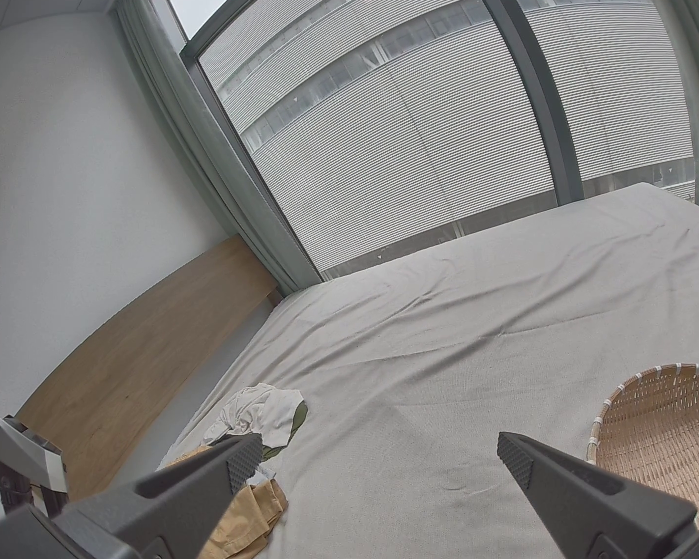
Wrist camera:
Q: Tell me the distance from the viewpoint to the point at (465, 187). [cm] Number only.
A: 108.4
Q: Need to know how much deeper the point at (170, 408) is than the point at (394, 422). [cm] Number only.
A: 42.2
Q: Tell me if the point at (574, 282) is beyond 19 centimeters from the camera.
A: Yes.
